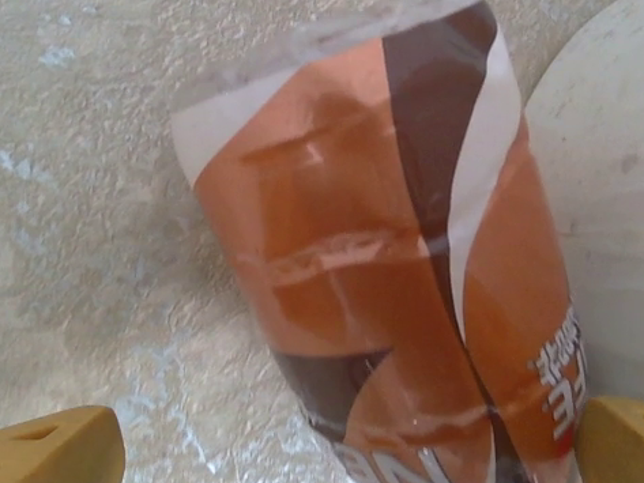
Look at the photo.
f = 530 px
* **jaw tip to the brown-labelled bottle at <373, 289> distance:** 1.3 inches
